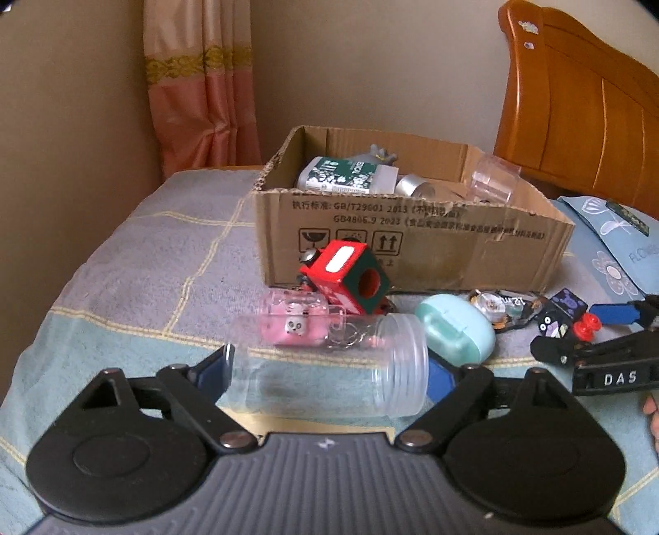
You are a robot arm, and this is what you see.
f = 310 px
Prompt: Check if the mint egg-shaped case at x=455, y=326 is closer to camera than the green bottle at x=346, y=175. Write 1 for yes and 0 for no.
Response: 1

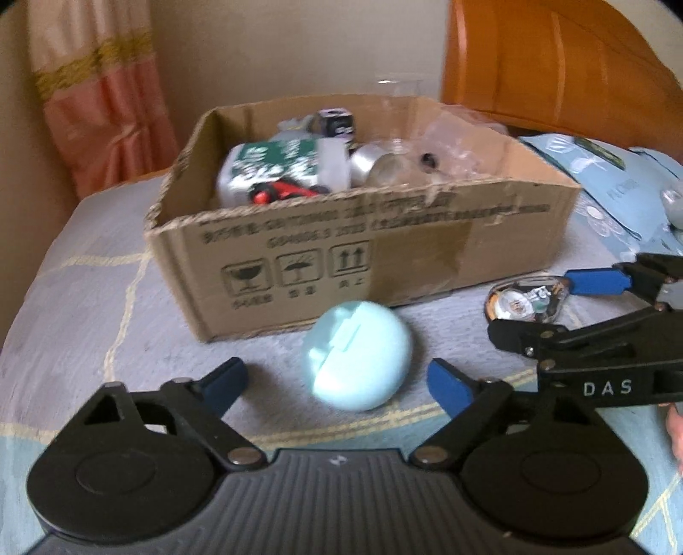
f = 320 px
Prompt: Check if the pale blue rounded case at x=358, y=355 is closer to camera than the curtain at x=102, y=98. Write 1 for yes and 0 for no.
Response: 1

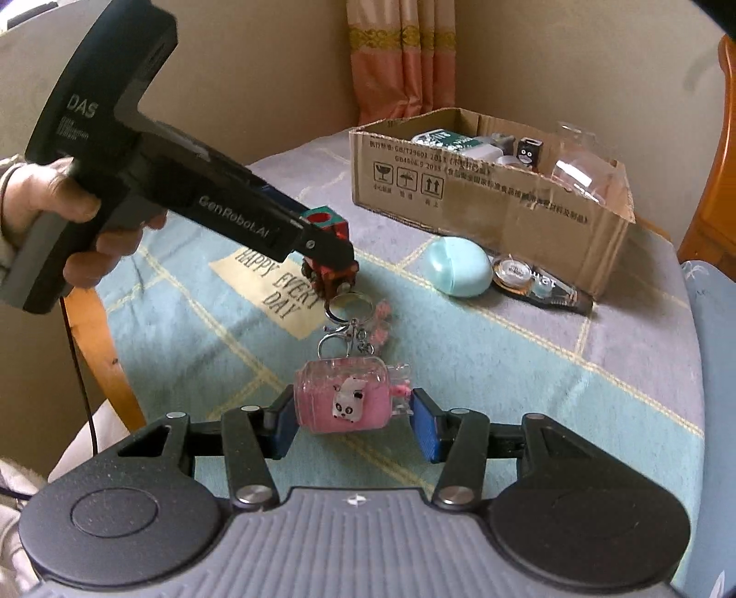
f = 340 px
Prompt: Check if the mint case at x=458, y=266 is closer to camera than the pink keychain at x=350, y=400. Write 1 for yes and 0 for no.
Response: 0

